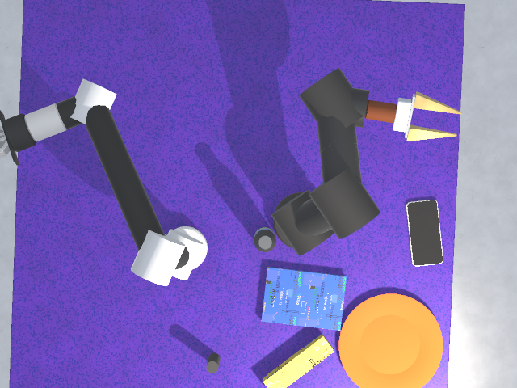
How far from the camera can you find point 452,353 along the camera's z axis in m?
2.590

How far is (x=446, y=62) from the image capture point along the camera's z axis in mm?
1911

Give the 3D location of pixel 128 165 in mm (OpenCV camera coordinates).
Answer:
(-273, -60, 1631)

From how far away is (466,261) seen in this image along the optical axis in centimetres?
258.5

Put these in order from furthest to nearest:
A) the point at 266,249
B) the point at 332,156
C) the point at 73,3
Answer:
the point at 73,3 > the point at 266,249 > the point at 332,156

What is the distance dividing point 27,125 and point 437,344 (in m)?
1.094

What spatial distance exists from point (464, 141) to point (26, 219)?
4.712 feet

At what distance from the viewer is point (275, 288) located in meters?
1.902

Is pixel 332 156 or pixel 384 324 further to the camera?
pixel 384 324

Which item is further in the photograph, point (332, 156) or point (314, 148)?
point (314, 148)

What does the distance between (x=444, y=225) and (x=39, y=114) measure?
0.993m

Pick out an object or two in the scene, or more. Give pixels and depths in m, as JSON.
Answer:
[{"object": "cylinder", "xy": [213, 363], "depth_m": 1.835}, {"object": "phone", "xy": [424, 233], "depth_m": 1.910}]

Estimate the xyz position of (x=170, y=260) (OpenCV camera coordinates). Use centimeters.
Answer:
(-17.5, 13.2, 153.9)

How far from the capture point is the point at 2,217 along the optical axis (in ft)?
8.469

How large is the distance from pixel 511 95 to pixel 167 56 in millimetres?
1250

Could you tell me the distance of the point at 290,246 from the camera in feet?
6.184

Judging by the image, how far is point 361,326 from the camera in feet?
6.282

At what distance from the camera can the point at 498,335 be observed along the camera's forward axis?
101.93 inches
